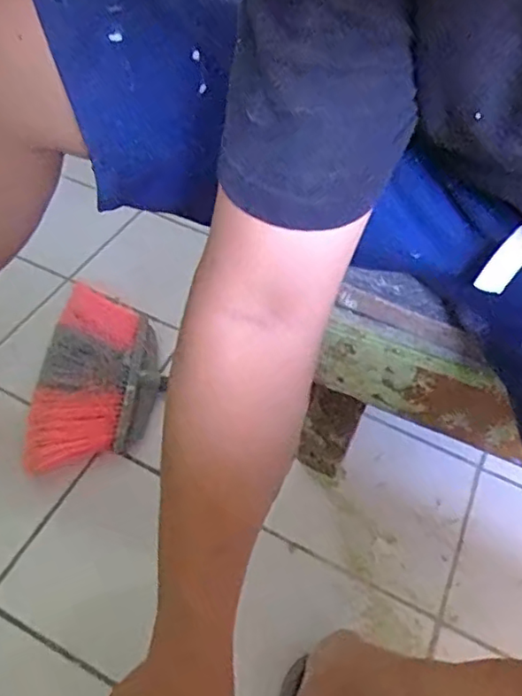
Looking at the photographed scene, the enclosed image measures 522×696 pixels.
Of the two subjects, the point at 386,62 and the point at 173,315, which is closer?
the point at 386,62

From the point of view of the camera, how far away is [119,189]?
0.481 meters

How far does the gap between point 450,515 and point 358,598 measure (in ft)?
0.545

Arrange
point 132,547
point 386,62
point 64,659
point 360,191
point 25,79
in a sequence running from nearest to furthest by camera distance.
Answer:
point 386,62 → point 360,191 → point 25,79 → point 64,659 → point 132,547

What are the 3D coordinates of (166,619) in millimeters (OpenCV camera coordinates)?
(-63, 179, 395)

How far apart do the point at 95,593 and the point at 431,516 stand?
405mm

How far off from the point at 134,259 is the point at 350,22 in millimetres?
773

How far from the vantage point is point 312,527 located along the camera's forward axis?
0.713 meters

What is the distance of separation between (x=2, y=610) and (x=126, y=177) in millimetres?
453

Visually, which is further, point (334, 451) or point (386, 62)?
point (334, 451)

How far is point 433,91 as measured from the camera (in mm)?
250

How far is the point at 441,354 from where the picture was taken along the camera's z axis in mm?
511

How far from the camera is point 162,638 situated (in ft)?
1.299

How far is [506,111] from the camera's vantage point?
9.53 inches

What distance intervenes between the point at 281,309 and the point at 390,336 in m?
0.222

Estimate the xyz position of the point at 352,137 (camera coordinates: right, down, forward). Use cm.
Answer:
(3.9, -8.9, 25.8)

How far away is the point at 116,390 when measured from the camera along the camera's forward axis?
2.447 ft

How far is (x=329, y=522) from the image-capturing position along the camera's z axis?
2.368ft

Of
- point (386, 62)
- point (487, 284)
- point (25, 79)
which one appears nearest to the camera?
point (386, 62)

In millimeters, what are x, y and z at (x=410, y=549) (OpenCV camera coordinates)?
(174, 235, 715)

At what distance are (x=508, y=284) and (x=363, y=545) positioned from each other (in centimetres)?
41.7

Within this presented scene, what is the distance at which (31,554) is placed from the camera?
25.31 inches

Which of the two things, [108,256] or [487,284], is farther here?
[108,256]
